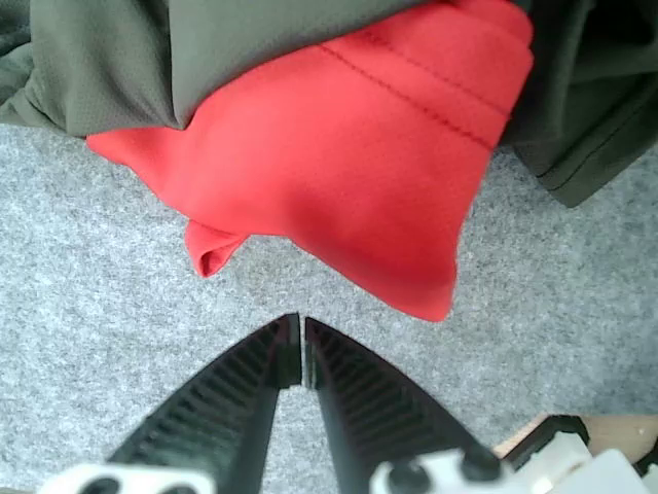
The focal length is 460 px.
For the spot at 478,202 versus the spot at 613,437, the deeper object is the spot at 613,437.
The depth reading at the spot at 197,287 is 204 millimeters.
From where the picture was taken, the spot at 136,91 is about 141 millimeters away.
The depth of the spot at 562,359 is 201 millimeters.
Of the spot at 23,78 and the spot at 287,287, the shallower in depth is the spot at 23,78.
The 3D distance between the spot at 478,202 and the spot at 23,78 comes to 165 millimeters.
